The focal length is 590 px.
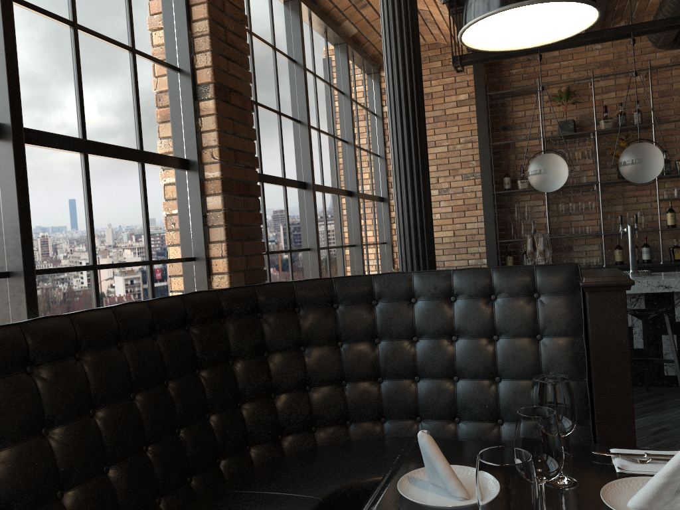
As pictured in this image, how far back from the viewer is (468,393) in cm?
251

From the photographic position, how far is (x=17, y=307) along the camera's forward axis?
220 centimetres

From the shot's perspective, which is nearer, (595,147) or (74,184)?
(74,184)

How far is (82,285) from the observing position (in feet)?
8.38

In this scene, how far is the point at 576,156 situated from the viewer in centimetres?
660

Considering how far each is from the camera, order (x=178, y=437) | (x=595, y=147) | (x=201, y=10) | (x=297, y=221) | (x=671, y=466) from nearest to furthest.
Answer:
(x=671, y=466) < (x=178, y=437) < (x=201, y=10) < (x=297, y=221) < (x=595, y=147)

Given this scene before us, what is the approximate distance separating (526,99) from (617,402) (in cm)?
548

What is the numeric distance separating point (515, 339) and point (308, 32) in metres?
3.80

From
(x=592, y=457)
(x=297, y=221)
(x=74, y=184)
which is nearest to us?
(x=592, y=457)

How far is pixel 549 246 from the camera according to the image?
16.9 ft

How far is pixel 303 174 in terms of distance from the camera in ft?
16.3

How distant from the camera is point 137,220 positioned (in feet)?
9.61

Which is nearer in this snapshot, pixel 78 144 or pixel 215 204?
pixel 78 144

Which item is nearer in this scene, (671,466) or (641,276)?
(671,466)

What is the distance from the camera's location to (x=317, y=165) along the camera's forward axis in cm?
528

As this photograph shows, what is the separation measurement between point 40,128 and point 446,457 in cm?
201

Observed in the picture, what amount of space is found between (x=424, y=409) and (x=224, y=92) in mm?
2092

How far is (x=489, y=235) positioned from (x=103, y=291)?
506 centimetres

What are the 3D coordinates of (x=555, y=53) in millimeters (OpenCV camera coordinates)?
(2535, -2371, 6929)

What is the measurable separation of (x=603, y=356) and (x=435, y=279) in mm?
752

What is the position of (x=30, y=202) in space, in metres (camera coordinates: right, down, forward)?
(-1.22, -0.21, 2.33)

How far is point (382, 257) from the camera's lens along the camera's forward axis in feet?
23.4

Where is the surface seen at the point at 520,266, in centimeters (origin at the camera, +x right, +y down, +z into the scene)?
(78, 5, 254)
